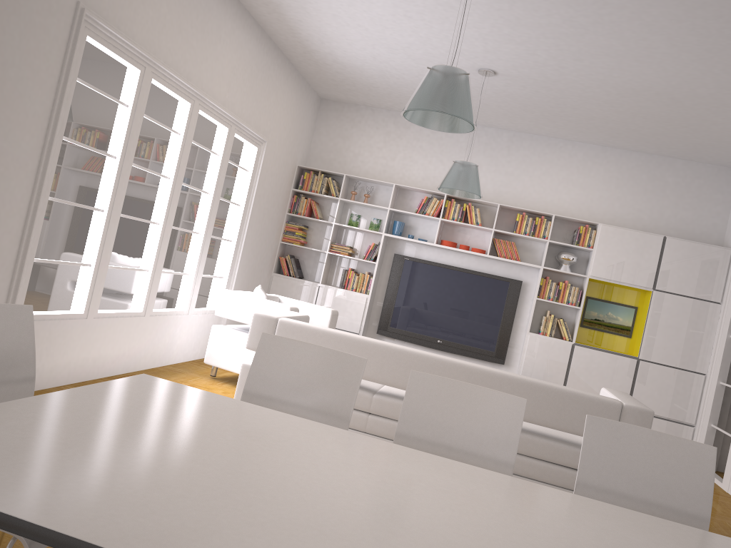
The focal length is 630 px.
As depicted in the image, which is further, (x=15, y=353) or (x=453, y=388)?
(x=453, y=388)

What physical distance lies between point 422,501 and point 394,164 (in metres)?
7.10

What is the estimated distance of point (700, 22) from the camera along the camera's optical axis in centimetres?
442

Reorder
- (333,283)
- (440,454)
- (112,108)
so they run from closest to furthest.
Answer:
1. (440,454)
2. (112,108)
3. (333,283)

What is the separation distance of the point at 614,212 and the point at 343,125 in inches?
146

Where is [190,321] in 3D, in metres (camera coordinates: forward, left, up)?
(6.34, 1.75, -0.61)

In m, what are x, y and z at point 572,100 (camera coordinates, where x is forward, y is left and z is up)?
(6.56, -2.15, 1.66)

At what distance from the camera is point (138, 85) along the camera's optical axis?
4.71 meters

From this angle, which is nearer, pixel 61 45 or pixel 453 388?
pixel 453 388

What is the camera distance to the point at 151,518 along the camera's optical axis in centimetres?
121

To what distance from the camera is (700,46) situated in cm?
477

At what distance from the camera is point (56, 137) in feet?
12.9

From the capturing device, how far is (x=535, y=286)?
7947 millimetres

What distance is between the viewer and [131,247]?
5.14 meters

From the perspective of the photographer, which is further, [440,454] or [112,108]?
[112,108]

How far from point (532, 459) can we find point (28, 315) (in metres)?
3.01

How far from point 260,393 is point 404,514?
4.06 ft

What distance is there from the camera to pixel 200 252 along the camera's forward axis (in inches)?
245

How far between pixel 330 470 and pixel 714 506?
497 centimetres

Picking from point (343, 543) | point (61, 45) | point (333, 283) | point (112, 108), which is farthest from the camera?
point (333, 283)

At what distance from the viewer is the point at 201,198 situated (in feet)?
20.1

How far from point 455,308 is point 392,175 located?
1964 millimetres

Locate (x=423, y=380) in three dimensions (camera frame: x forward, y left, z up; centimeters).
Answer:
(259, -24, -49)
